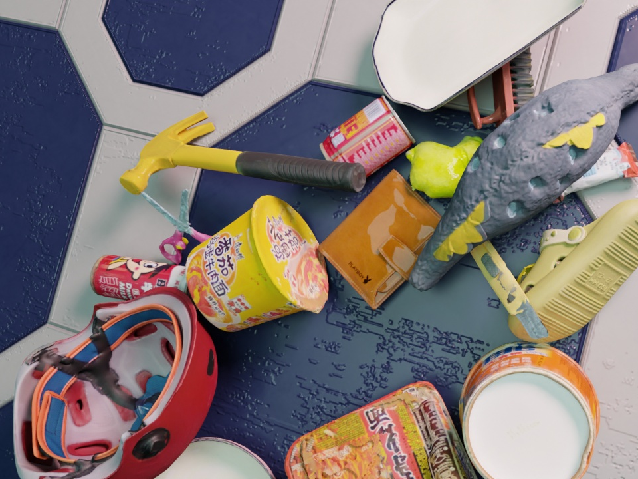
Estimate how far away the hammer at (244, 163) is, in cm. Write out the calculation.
Edges: (120, 177), (365, 174)
True size parallel to the image plane ≈ 28.0 cm
Size in pixels = sqrt((365 - 120)^2 + (177 - 174)^2) = 245 px
Focal length ≈ 610 px
Distance from the camera = focal length * true size / size in pixels = 610 * 28.0 / 245 = 69.7 cm
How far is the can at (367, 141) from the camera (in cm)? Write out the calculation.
Edges: (326, 159), (394, 110)
True size parallel to the image plane ≈ 9.7 cm
Size in pixels = sqrt((394 - 326)^2 + (159 - 110)^2) = 84 px
Distance from the camera = focal length * true size / size in pixels = 610 * 9.7 / 84 = 70.4 cm
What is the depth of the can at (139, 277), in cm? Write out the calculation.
Edges: (90, 273), (187, 286)
True size parallel to the image plane ≈ 12.0 cm
Size in pixels = sqrt((187 - 90)^2 + (286 - 273)^2) = 98 px
Distance from the camera = focal length * true size / size in pixels = 610 * 12.0 / 98 = 74.7 cm
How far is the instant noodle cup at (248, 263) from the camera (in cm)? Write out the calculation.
Edges: (185, 277), (319, 247)
True size parallel to the image plane ≈ 15.4 cm
Size in pixels = sqrt((319 - 185)^2 + (277 - 247)^2) = 137 px
Distance from the camera = focal length * true size / size in pixels = 610 * 15.4 / 137 = 68.6 cm
